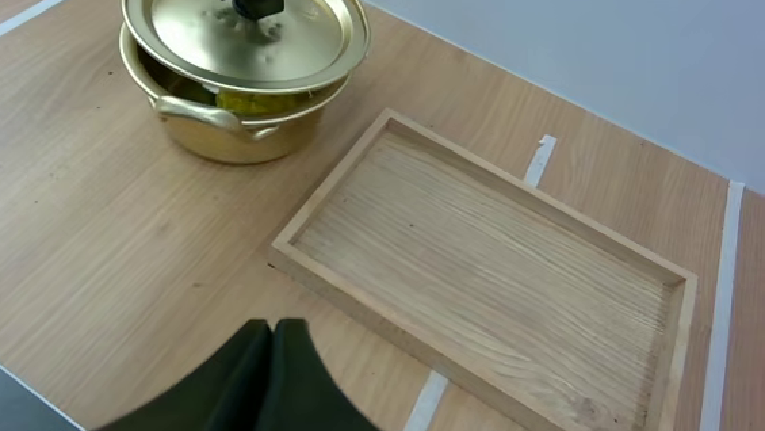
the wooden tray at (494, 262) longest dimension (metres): 0.263
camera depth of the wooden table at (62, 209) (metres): 0.359
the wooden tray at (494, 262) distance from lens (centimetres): 37.6
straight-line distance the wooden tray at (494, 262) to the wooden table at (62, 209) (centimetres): 30.5
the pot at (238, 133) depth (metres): 0.334
